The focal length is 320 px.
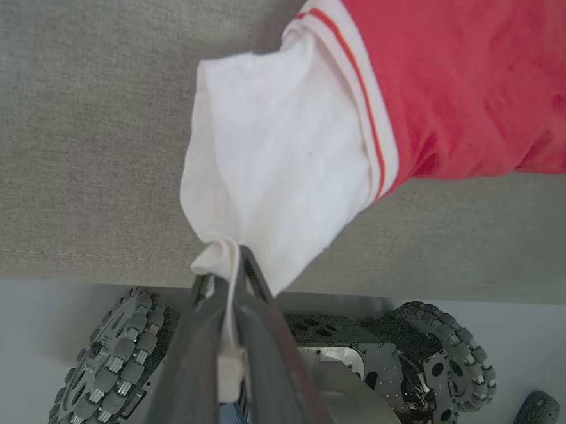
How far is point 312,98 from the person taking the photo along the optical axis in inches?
4.53

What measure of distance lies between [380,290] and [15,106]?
0.230 metres

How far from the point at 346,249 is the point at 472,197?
0.263 feet

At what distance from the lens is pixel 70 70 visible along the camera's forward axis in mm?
114

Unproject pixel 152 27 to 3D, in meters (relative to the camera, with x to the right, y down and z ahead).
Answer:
(-0.053, -0.076, 0.119)

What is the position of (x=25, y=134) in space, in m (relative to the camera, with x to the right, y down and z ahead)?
(-0.109, -0.033, 0.116)

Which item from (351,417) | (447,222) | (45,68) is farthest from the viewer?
(351,417)

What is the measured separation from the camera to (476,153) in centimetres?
15.6

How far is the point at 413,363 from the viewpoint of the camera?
0.540 m

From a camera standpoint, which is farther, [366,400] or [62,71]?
[366,400]

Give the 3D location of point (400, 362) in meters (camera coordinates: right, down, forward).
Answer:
(0.194, 0.252, 0.554)

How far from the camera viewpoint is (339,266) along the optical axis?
0.199 metres

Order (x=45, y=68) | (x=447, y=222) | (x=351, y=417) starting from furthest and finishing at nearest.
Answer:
1. (x=351, y=417)
2. (x=447, y=222)
3. (x=45, y=68)

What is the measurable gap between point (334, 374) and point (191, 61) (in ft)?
1.448

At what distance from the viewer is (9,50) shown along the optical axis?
10.5cm

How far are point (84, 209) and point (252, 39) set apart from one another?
10.9 cm

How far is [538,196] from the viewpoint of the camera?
0.217m

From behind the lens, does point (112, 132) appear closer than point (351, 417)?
Yes

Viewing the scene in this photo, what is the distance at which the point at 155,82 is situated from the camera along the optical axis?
12.6 centimetres

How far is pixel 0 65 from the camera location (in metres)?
0.105

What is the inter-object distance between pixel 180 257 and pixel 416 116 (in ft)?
0.416

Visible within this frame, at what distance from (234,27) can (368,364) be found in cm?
52.2

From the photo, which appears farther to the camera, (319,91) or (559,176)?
(559,176)
